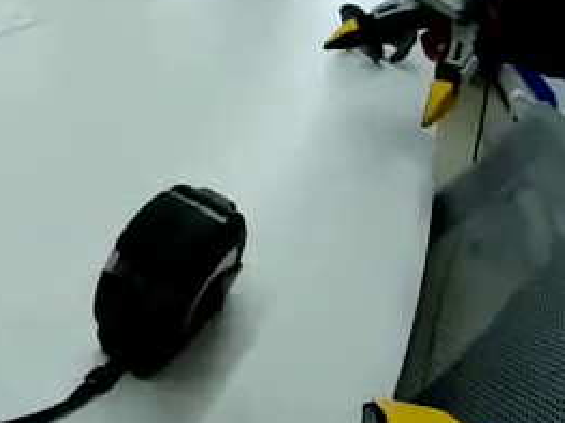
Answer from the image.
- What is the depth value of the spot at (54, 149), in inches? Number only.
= 13.4
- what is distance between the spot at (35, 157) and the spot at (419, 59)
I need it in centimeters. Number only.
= 86.5
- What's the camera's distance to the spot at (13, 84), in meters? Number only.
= 0.404
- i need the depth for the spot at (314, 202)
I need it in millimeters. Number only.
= 392
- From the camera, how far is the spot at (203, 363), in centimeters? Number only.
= 23.9
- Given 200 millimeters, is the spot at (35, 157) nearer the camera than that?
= no
